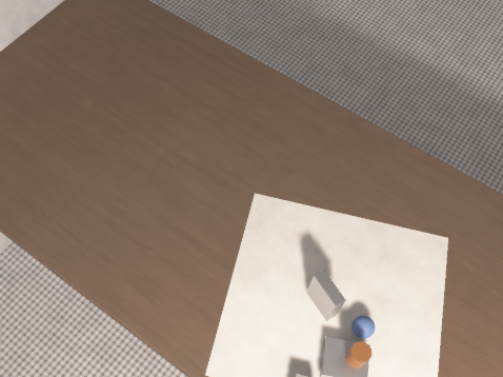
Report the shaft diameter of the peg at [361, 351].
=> 33mm.
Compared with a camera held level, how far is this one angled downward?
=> 59°.
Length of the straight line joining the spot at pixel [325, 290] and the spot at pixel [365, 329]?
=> 101mm.
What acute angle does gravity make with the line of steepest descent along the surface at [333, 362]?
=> 90°.
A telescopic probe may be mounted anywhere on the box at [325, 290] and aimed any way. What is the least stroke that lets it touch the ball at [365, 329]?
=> 29mm.
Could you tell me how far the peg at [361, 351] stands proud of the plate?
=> 45mm.
